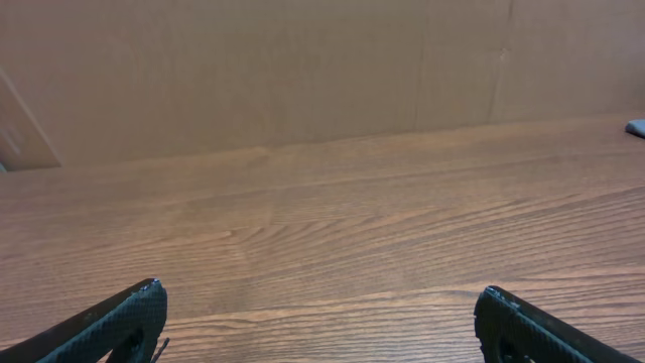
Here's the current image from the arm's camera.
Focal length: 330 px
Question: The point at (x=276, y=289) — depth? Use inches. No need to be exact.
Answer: 13

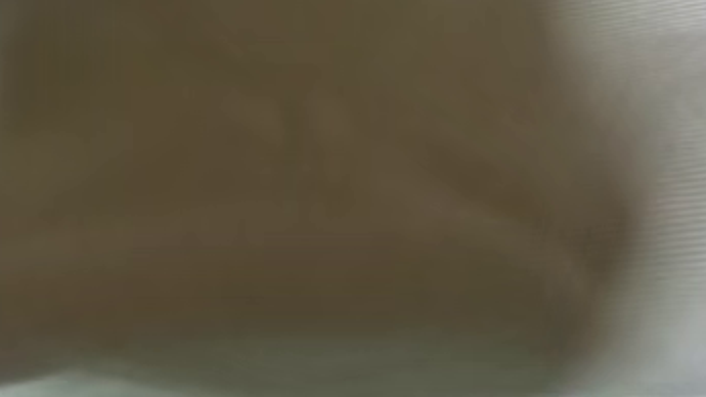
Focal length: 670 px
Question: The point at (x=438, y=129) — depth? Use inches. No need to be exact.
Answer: 3

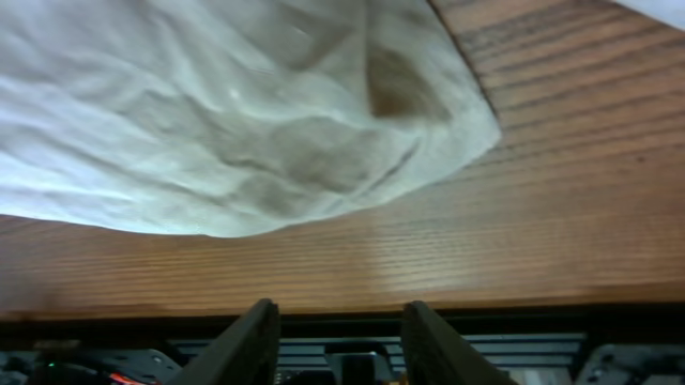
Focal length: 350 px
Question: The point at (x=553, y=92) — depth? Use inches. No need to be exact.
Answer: 5

